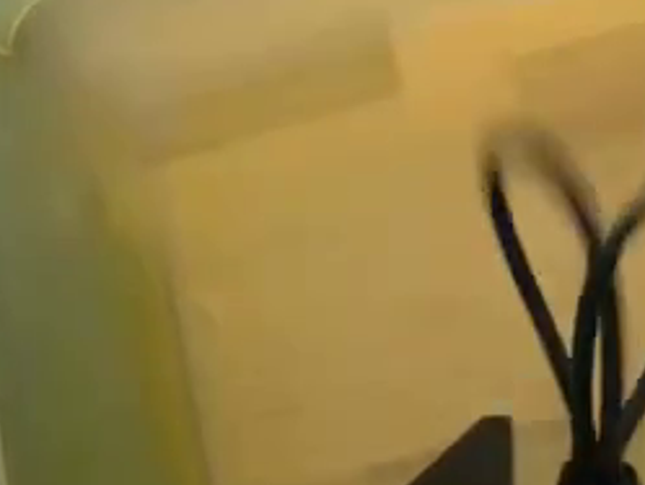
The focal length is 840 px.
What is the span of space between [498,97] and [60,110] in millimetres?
103

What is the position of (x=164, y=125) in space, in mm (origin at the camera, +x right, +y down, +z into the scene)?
(-38, -29, 230)

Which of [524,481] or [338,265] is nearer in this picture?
[524,481]

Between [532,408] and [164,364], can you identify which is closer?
[532,408]

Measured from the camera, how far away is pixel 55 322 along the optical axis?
196 mm

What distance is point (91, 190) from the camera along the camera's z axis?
22.3 cm

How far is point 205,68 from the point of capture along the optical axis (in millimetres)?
226

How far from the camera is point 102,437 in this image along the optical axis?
19.9 cm

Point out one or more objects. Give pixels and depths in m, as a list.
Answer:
- yellow bin [99,333]: 0.211 m

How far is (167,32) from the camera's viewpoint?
0.21 meters

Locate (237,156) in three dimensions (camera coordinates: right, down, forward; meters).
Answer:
(-0.021, -0.022, 0.230)

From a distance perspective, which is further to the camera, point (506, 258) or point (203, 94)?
point (203, 94)

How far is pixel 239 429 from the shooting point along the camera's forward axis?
217mm

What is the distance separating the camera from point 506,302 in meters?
0.20

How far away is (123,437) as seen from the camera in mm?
206

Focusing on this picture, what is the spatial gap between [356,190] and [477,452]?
0.14 meters

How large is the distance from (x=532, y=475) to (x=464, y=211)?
2.68 inches
